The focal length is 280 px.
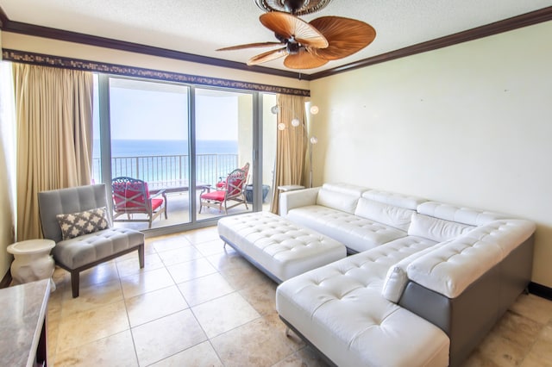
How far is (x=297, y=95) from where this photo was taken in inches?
203

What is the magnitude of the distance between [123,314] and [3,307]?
136 centimetres

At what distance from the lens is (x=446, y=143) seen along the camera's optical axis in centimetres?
329

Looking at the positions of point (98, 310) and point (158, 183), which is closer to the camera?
point (98, 310)

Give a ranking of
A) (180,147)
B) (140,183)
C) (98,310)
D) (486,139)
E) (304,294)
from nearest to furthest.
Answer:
(304,294) → (98,310) → (486,139) → (140,183) → (180,147)

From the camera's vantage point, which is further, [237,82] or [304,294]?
[237,82]

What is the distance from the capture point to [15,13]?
2707mm

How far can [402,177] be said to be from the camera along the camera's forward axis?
380 cm

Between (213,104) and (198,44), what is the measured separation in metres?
1.40

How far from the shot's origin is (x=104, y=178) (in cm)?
371

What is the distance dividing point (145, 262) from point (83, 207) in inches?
36.0

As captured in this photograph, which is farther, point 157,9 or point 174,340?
point 157,9

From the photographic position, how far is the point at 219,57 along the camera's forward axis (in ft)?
13.6

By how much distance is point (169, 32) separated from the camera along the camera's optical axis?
3.14 meters

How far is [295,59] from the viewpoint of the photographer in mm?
2592

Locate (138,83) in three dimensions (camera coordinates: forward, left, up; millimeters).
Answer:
(4047, 1957, 1417)

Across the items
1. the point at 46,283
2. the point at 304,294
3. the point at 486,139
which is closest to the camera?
the point at 46,283

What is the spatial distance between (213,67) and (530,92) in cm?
375

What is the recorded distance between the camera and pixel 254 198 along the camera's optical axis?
5184 mm

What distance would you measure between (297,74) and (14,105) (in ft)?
12.8

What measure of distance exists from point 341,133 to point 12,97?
4212mm

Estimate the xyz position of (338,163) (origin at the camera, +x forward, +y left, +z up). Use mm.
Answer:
(4781, -1051, 341)

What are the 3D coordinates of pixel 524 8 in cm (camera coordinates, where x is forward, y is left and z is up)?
(246, -215, 152)
